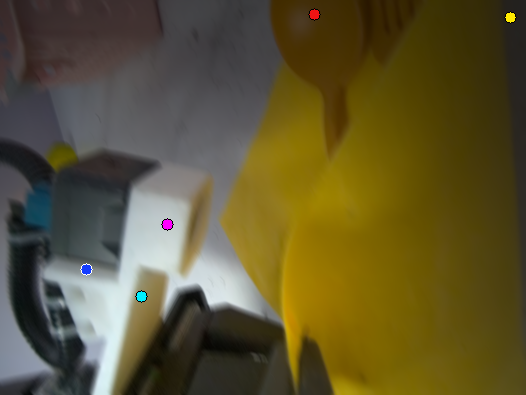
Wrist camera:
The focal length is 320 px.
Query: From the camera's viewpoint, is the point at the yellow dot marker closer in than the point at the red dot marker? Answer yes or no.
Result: yes
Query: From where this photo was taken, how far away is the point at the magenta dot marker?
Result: It's roughly 10.9 cm from the lens.
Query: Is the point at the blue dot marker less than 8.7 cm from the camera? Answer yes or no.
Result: no
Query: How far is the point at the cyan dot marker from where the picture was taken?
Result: 12.4 cm.
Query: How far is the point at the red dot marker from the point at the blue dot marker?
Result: Looks like 11.5 cm.
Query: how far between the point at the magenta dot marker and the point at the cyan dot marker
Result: I get 3.2 cm.
